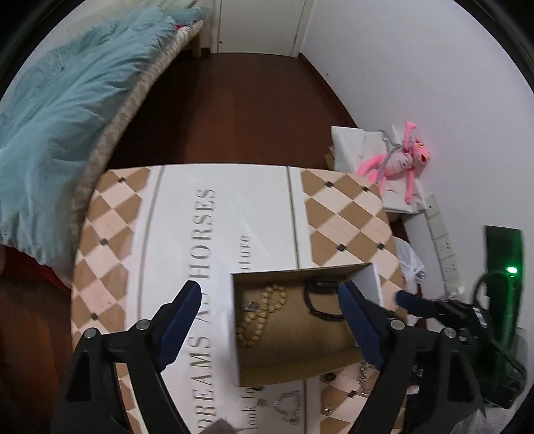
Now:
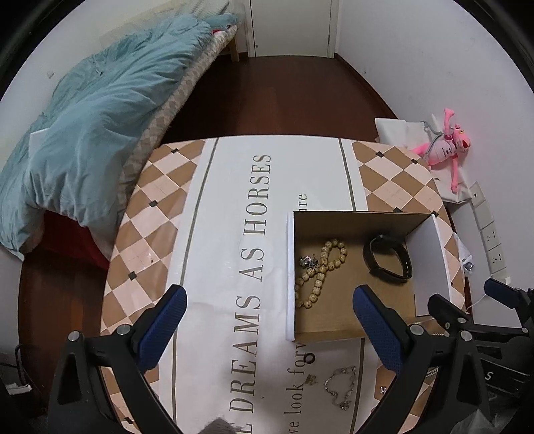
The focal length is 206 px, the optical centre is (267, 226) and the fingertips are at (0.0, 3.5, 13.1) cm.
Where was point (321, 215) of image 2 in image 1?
[260, 274]
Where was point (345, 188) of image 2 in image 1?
[288, 226]
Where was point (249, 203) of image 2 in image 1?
[193, 246]
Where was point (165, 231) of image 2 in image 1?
[118, 273]
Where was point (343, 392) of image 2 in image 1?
[291, 411]
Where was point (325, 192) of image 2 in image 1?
[268, 232]
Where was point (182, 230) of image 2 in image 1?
[133, 272]
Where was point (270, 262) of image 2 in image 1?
[216, 306]
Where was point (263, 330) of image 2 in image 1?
[215, 365]
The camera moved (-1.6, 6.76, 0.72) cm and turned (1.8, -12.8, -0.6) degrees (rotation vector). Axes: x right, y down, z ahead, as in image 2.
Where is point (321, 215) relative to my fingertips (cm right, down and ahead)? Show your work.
Same point in image 1: (260, 274)
Lens distortion: small
With the camera's turn undone = (260, 274) rotated by (-1.8, 12.8, 0.6) degrees = (306, 282)
Shift in y = 282 - 215 = 67 px
Pixels from centre = 282 - 226 = 56 px
Depth = (focal length · move down - pixels from centre · move ahead) / shift = (206 · 6.76 - 56 · 0.72) / 67 = (1392.56 - 40.32) / 67 = 1352.24 / 67 = 20.2 cm
Right of the camera = (x - centre x) · depth / focal length = (321 - 267) · 20.2 / 206 = 5.3 cm
Down from the camera = (y - centre y) · depth / focal length = (215 - 226) · 20.2 / 206 = -1.1 cm
From the fingertips = (right, down, depth) - fingertips = (5.3, -1.1, 20.2) - (0.0, 3.5, 13.1) = (5.3, -4.6, 7.1) cm
Between the fingers? no
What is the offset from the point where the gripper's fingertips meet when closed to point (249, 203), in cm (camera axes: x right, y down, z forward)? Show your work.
Same point in image 1: (193, 246)
Lens distortion: small
With the camera's turn undone = (193, 246) rotated by (-1.8, 12.8, 0.6) degrees = (241, 251)
Shift in y = 251 - 203 = 48 px
Pixels from centre = 251 - 226 = 25 px
Depth = (focal length · move down - pixels from centre · move ahead) / shift = (206 · 6.76 - 25 · 0.72) / 48 = (1392.56 - 18) / 48 = 1374.56 / 48 = 28.6 cm
Right of the camera = (x - centre x) · depth / focal length = (249 - 267) · 28.6 / 206 = -2.5 cm
Down from the camera = (y - centre y) · depth / focal length = (203 - 226) · 28.6 / 206 = -3.2 cm
From the fingertips = (right, down, depth) - fingertips = (-2.5, -3.2, 28.6) - (0.0, 3.5, 13.1) = (-2.5, -6.7, 15.5) cm
Between the fingers? no
